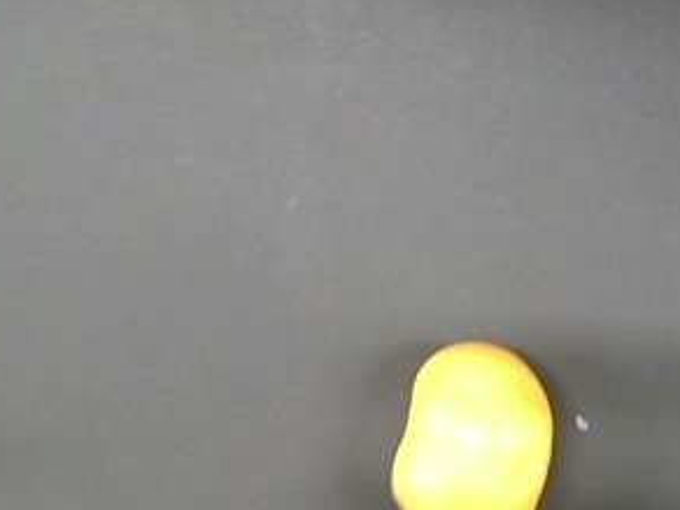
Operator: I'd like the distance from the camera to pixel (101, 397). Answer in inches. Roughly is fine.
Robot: 17 inches
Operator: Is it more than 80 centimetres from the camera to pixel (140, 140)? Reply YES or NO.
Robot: NO
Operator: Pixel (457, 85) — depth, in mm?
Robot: 398 millimetres
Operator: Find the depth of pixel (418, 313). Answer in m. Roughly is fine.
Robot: 0.41 metres
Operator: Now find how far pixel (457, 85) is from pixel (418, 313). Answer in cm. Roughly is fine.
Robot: 10 centimetres
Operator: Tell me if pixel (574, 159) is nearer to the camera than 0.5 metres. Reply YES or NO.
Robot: YES
